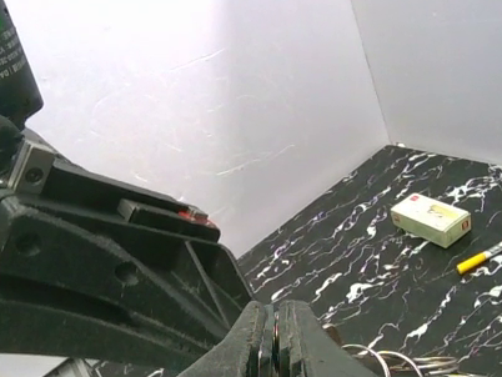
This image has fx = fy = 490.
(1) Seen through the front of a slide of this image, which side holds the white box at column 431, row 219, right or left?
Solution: Right
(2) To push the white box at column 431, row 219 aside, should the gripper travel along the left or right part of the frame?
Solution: Right
